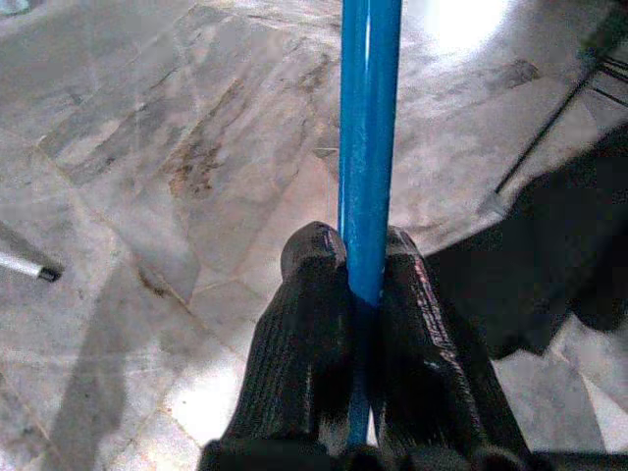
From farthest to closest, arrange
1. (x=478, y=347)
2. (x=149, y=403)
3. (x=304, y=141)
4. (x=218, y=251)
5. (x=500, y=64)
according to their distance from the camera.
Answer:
(x=500, y=64) > (x=304, y=141) > (x=218, y=251) > (x=149, y=403) > (x=478, y=347)

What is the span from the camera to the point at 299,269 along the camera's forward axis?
0.075 meters

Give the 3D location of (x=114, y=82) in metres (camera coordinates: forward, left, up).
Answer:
(1.041, 0.521, 0.391)

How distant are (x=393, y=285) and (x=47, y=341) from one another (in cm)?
85.3

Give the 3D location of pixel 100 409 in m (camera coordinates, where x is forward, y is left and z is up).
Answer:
(0.688, 0.367, -0.307)

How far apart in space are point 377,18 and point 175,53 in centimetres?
122.2

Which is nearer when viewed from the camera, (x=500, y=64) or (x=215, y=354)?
(x=215, y=354)

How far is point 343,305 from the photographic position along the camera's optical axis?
66 millimetres

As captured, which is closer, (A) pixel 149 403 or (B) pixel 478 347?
(B) pixel 478 347

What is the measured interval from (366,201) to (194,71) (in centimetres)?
116.1

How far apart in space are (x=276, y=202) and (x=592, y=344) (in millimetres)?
720

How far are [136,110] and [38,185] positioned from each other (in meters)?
0.290

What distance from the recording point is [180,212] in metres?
0.876

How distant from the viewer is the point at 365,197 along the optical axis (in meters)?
0.067

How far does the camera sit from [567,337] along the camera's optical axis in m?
0.806

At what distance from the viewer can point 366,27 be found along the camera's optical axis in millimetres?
64

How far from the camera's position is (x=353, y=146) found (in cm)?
6.7

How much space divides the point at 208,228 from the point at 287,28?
72.2cm

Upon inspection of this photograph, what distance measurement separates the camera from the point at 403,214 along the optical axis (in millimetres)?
919

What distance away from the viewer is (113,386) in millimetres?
705

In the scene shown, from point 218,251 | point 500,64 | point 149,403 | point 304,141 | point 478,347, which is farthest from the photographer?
point 500,64

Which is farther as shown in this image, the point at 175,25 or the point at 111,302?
the point at 175,25

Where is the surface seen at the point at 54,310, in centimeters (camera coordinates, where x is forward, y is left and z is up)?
(75.9, 49.3, -15.0)
